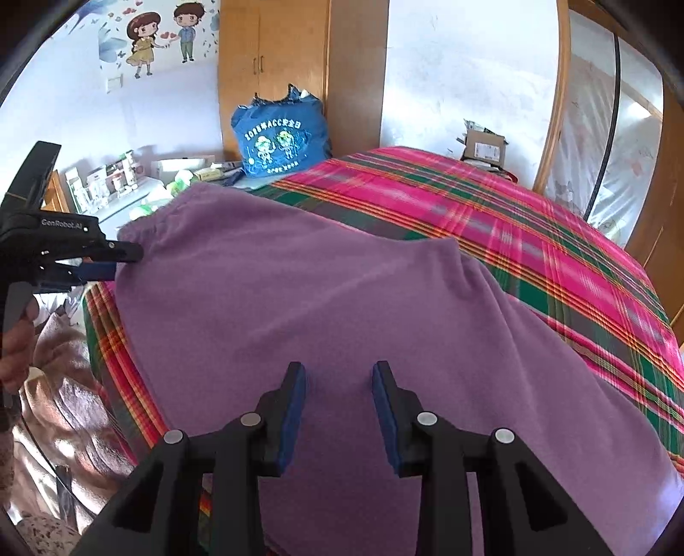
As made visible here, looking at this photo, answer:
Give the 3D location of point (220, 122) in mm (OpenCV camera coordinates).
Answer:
(-748, -1112, 1247)

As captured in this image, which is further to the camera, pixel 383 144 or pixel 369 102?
pixel 383 144

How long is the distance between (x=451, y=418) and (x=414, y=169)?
44.8 centimetres

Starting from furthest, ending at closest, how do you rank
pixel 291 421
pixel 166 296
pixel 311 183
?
pixel 311 183
pixel 166 296
pixel 291 421

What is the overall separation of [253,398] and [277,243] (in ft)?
0.433

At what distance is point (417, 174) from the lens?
0.408m

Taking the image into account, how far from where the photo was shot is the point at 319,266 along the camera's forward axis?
0.190 meters

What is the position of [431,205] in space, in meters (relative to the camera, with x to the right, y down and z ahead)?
(0.120, -0.123, 0.313)

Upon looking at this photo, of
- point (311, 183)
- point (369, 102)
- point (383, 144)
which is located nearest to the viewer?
point (311, 183)

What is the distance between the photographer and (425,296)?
0.549 feet

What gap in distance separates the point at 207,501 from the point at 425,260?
207mm

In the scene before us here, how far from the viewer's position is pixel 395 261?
0.638ft

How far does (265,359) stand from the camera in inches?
5.29

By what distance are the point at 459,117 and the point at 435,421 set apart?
1.519 m

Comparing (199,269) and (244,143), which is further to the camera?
(244,143)

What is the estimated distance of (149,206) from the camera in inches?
18.61

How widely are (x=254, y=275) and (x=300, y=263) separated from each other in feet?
0.115

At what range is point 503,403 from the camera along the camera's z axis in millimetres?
114

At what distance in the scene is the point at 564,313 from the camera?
0.183m

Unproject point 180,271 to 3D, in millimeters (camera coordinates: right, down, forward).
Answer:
(-128, -23, 183)

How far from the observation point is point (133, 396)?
121mm

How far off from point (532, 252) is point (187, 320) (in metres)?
0.357

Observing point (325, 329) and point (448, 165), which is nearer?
point (325, 329)
